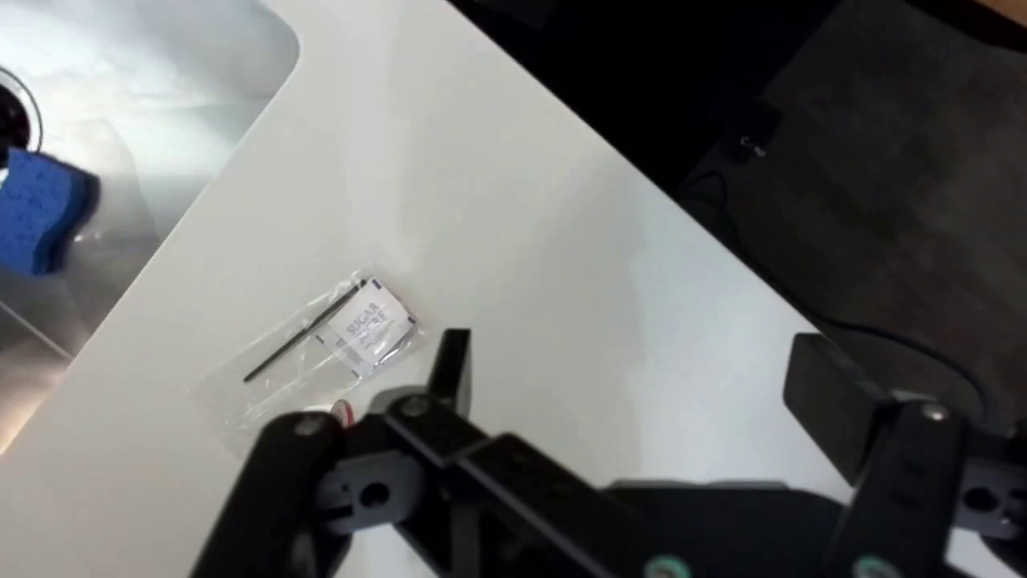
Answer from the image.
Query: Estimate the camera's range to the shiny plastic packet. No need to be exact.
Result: 17 inches
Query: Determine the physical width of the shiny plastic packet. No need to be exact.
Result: 3 inches
